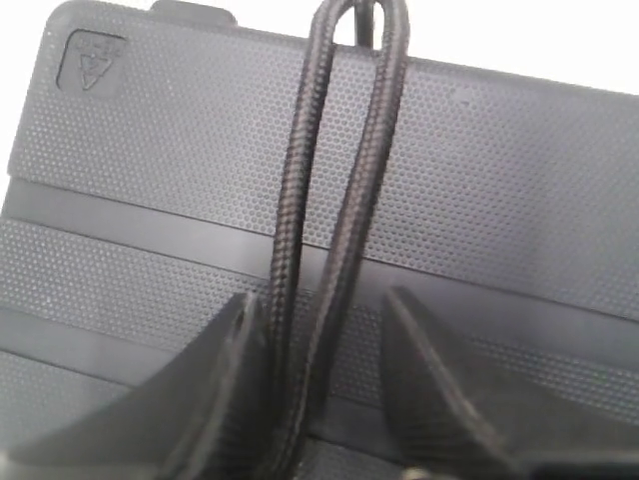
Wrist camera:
The approach depth from the fingertips to the ribbed lid at (499, 190) is about 0.028 m.
With respect to the gripper tips, the lateral displacement of the ribbed lid at (499, 190) is 0.048 m right.
In the gripper's camera frame, the direction toward the ribbed lid at (499, 190) is up.
